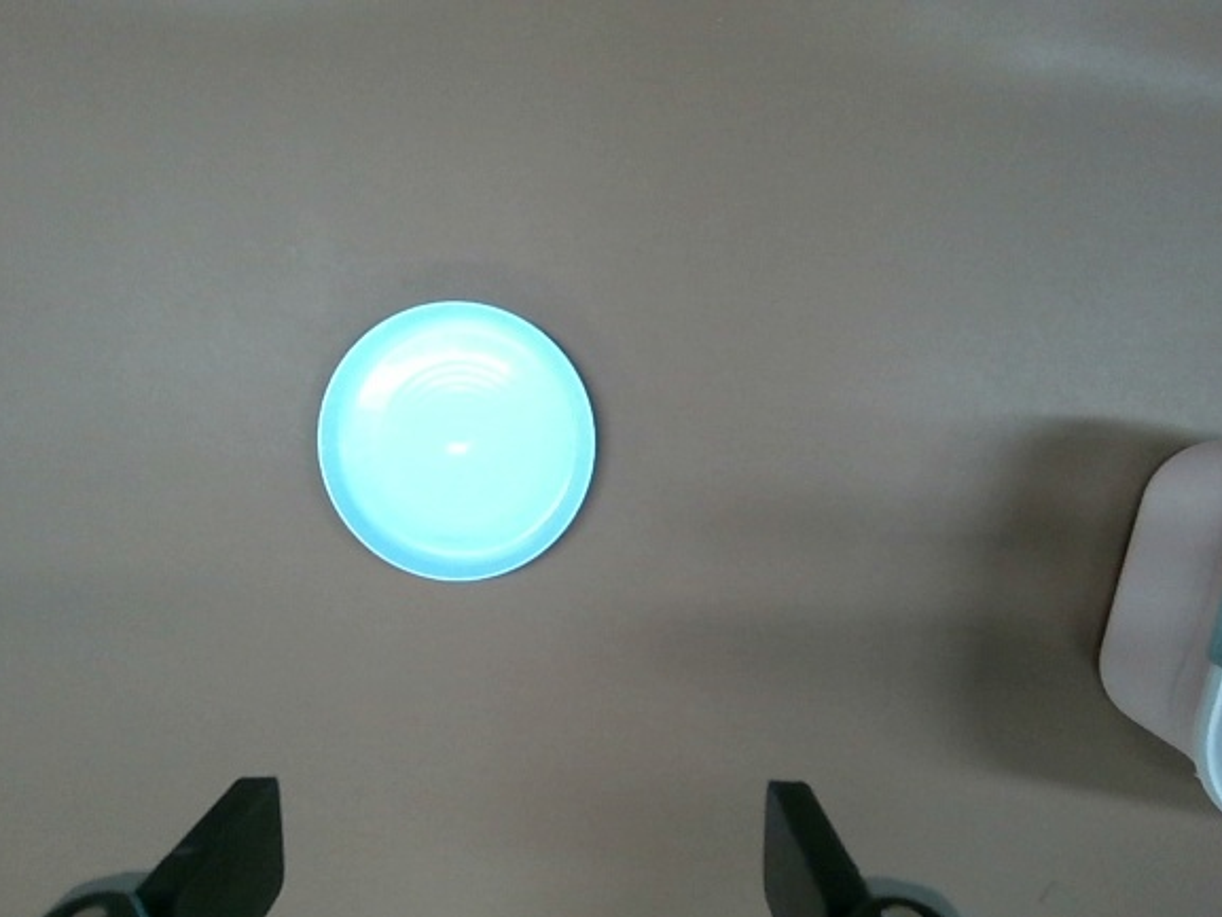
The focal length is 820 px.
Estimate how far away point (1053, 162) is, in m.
0.530
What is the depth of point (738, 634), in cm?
57.3
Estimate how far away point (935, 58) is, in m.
0.524
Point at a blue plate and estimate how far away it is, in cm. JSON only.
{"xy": [456, 428], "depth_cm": 55.5}
